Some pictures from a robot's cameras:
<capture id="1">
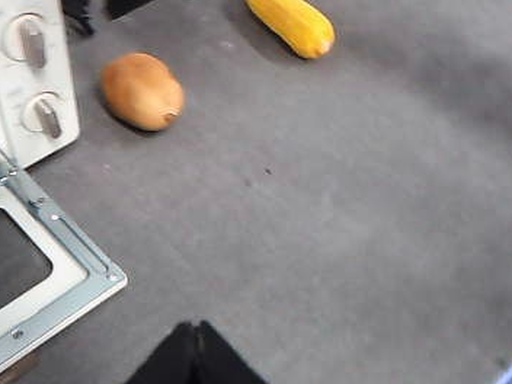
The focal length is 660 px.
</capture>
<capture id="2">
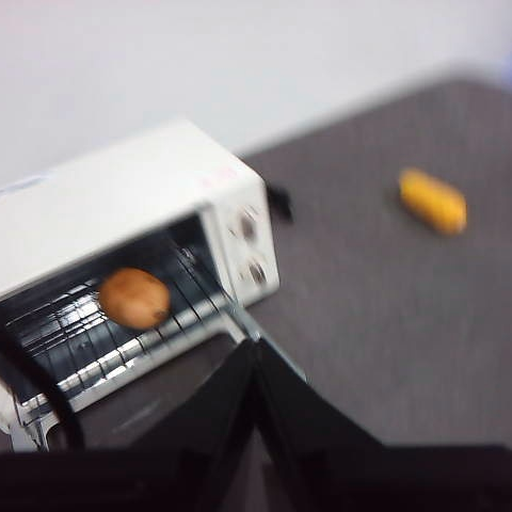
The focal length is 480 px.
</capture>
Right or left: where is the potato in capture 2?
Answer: Left
